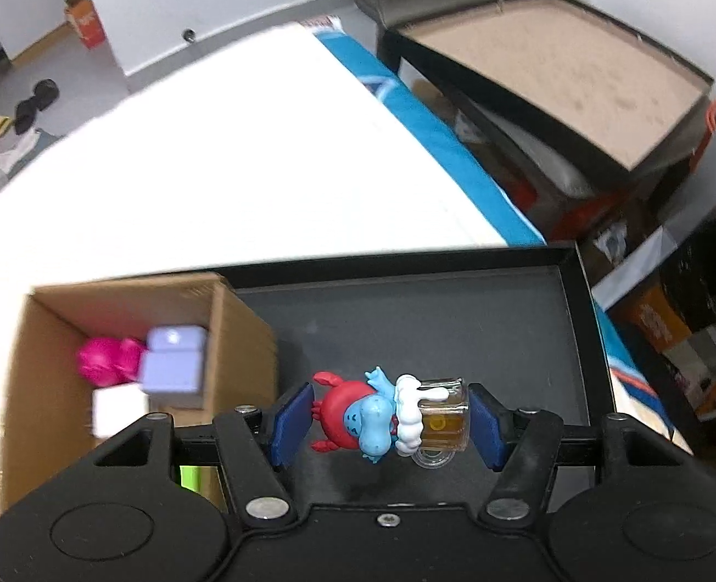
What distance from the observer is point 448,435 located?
121mm

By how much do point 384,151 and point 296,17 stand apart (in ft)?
4.194

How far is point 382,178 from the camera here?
0.323m

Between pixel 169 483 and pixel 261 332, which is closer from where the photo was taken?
pixel 169 483

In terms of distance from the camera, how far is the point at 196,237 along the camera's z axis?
31.7 centimetres

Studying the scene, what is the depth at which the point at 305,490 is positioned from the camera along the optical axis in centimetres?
22.7

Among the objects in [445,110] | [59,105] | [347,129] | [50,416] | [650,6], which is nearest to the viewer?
[50,416]

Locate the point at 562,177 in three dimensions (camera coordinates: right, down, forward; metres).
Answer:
(0.189, -0.107, 0.338)

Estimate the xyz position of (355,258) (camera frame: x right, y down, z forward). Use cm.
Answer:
(-0.2, -2.0, 25.9)

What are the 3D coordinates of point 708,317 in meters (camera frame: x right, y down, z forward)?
(0.517, 0.039, 0.444)

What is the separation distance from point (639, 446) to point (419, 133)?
1.058 feet

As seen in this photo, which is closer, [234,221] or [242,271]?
[242,271]

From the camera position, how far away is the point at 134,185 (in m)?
0.351

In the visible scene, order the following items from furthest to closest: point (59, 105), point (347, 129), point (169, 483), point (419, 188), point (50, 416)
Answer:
point (59, 105) → point (347, 129) → point (419, 188) → point (50, 416) → point (169, 483)

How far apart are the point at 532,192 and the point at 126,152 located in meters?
0.440

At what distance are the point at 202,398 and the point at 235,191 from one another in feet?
0.609

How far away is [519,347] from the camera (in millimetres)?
253

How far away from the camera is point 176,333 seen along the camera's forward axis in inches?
8.88

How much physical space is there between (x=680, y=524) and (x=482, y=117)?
0.432 m

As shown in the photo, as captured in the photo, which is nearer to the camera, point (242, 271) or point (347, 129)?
point (242, 271)

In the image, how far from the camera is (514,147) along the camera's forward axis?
37.6 centimetres

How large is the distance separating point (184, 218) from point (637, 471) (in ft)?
1.145

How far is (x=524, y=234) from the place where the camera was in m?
0.296
